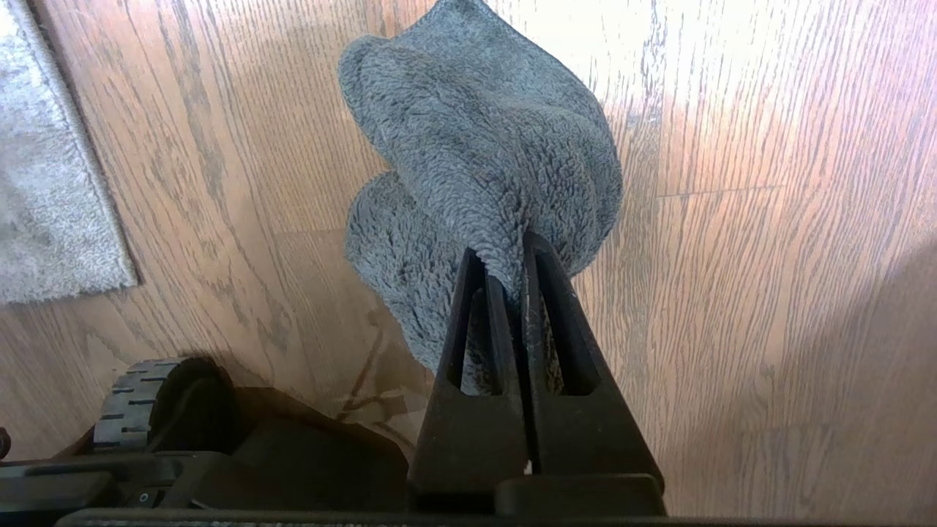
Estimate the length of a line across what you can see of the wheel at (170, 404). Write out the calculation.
Real span ≈ 12.7 cm
Opposite edges: (103, 404), (230, 404)
Span in pixels = 230 − 103 = 127 px
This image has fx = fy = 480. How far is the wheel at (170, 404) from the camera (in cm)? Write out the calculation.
Depth = focal length × real span ÷ span in pixels = 480 × 12.7 ÷ 127 = 48.0 cm
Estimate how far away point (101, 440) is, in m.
0.412
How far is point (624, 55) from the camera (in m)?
0.414
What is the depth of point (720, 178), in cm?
45.7
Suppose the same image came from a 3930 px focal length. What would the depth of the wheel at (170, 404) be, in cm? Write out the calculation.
Depth = focal length × real span ÷ span in pixels = 3930 × 12.7 ÷ 127 = 393.0 cm
